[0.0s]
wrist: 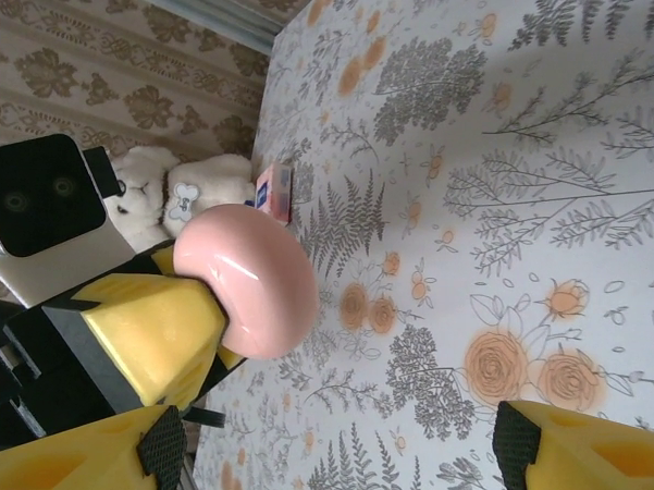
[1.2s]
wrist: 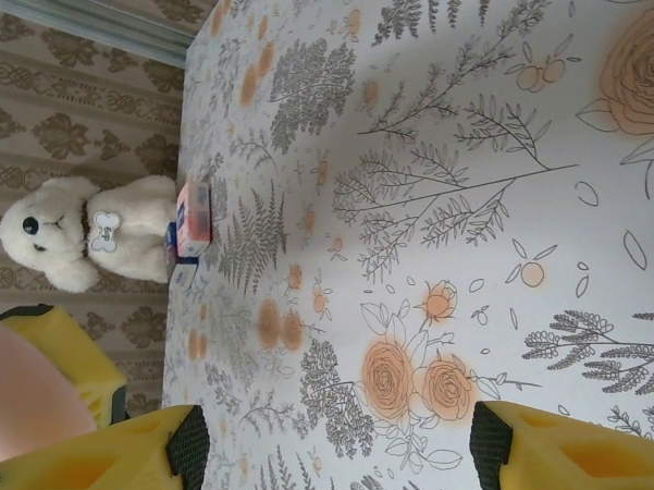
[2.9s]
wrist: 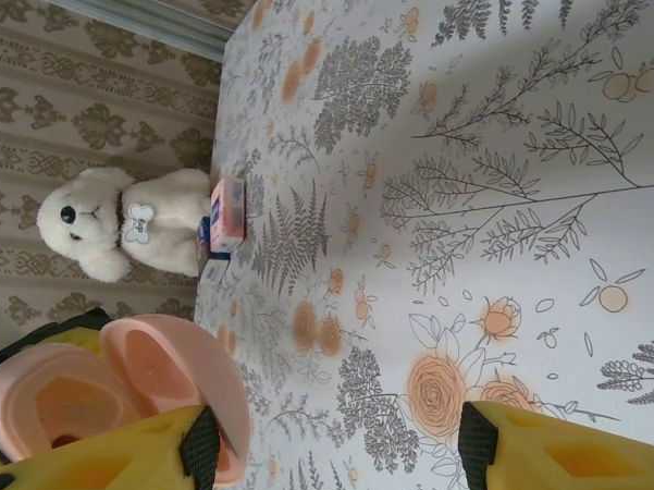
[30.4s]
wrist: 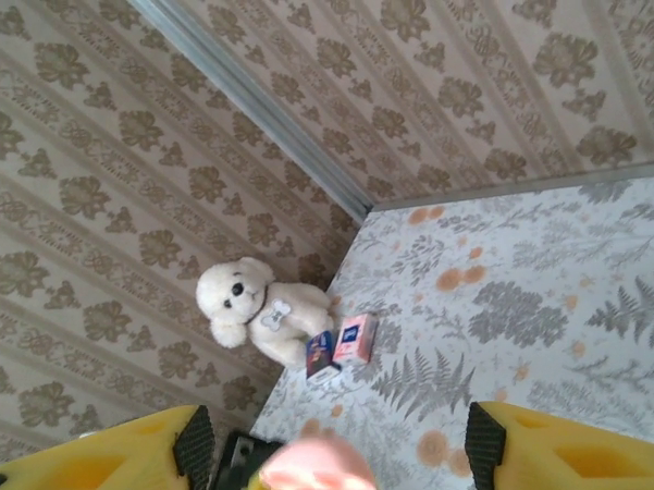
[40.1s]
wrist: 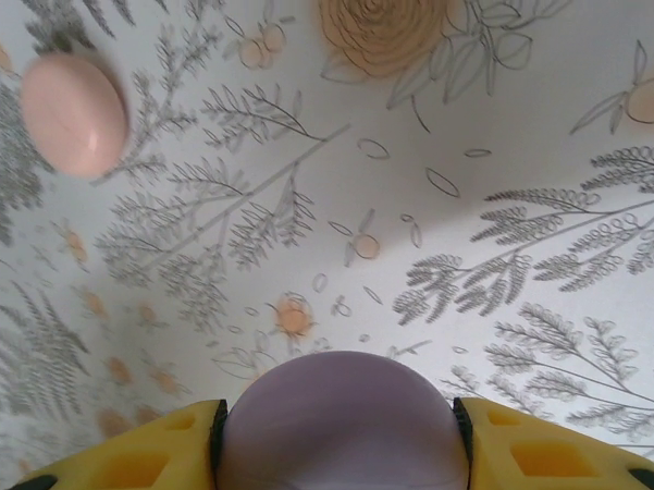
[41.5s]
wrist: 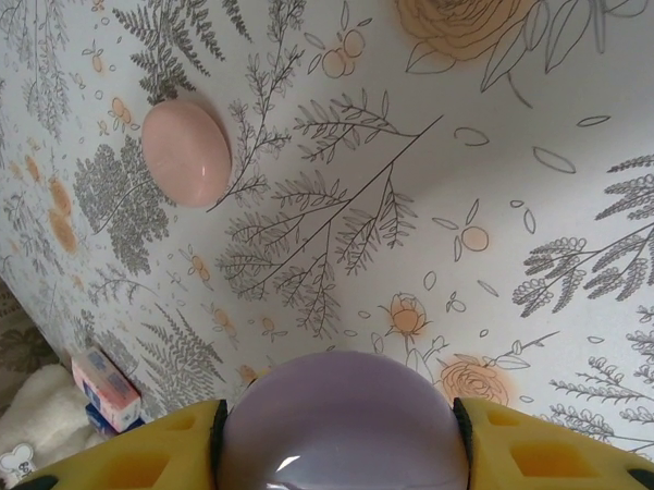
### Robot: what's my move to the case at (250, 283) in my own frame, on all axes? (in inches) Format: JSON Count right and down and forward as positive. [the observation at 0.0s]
{"right_in": -0.9, "down_in": -0.7, "forward_in": 1.2}

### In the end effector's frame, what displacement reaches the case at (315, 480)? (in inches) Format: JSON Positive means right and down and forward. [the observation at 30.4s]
{"right_in": -0.3, "down_in": 2.4, "forward_in": 1.3}

